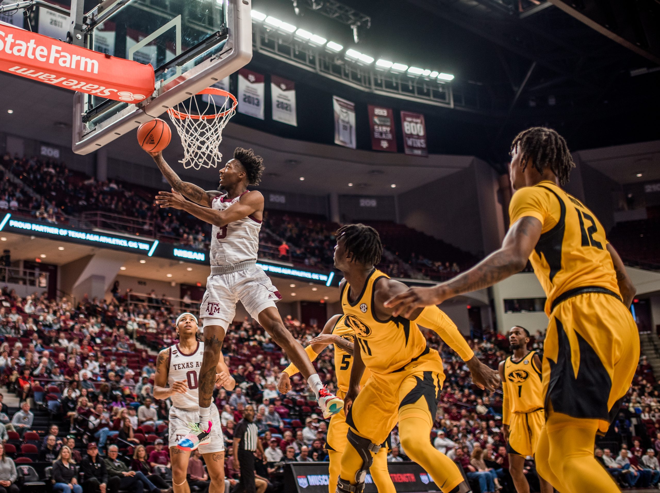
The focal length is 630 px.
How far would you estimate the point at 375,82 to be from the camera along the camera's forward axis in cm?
3447

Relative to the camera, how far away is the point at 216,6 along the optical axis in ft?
19.8

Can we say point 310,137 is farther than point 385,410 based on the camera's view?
Yes

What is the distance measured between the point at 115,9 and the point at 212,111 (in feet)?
20.0

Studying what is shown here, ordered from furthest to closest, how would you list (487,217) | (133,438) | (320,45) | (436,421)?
(487,217), (320,45), (436,421), (133,438)

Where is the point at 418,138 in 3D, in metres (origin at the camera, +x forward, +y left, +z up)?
(33.34, -4.68, 5.74)

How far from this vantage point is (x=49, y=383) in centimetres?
1400

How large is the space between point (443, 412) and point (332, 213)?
67.5 feet

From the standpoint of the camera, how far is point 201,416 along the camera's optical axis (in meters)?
6.07

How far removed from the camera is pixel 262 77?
28391 millimetres

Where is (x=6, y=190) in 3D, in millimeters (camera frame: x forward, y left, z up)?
(23812, 12259, 2124)

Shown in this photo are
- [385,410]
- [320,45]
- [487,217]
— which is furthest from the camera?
[487,217]

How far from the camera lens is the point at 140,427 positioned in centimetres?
1236

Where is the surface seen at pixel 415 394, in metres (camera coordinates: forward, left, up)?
(4.82, -0.66, -1.14)

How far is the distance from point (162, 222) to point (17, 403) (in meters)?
15.8

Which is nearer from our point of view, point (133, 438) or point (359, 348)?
point (359, 348)

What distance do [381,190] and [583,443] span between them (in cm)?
3728

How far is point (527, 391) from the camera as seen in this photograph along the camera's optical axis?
24.9 feet

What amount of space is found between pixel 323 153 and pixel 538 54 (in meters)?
11.7

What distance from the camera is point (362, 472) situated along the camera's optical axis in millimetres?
4922

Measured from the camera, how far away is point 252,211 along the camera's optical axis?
229 inches

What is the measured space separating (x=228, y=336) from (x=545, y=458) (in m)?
18.6
